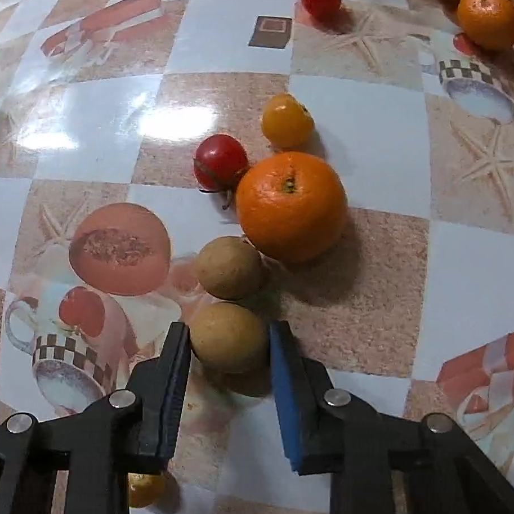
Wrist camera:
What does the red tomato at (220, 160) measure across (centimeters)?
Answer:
2.1 centimeters
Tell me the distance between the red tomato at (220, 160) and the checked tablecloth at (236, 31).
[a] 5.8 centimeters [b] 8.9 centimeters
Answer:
b
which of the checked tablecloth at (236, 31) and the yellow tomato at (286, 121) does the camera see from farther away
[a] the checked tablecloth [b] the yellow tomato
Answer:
a
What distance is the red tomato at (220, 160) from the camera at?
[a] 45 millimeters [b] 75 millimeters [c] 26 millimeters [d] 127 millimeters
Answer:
d
